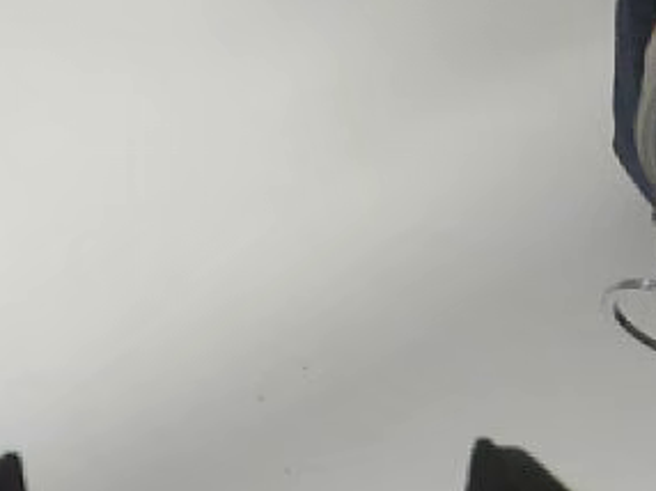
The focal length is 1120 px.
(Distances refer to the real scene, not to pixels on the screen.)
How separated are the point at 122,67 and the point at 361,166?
0.103 meters

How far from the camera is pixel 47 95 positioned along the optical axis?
392mm

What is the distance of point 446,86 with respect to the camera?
347mm

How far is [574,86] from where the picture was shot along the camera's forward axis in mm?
334

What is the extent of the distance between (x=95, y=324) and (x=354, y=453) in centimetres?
9.3

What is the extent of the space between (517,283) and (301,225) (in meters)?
0.067

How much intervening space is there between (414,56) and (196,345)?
115 mm

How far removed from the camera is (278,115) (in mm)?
358

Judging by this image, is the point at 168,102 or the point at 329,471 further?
the point at 168,102

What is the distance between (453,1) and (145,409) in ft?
0.531

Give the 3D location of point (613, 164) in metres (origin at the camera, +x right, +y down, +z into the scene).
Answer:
(0.078, -0.022, 0.316)

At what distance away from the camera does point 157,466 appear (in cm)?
30.0

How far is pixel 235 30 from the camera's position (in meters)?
0.384

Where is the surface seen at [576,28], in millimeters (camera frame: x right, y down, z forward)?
(74, -64, 345)

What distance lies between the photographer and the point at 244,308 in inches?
12.66

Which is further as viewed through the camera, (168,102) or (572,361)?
(168,102)

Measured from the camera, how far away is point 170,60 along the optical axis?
0.385 meters

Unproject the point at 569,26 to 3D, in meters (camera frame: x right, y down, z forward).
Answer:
(0.072, -0.065, 0.347)

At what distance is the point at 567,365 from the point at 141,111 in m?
0.169

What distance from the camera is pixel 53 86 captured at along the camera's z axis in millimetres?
393
